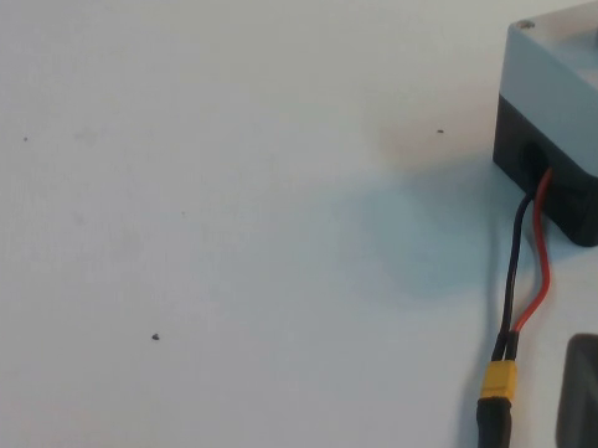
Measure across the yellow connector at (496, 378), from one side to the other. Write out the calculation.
Physical size ≈ 1.0 cm
Edges: (485, 377), (516, 381)
Size in pixels = √((516 - 485)² + (381 - 377)²) = 31 px
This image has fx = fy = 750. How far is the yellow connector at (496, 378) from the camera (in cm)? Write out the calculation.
Depth = focal length × physical size / size in pixels = 750 × 1.0 / 31 = 24.2 cm
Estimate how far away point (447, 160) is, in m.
0.357
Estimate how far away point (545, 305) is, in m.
0.288
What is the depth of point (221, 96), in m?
0.411
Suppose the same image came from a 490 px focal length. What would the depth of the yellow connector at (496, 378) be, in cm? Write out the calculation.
Depth = focal length × physical size / size in pixels = 490 × 1.0 / 31 = 15.8 cm
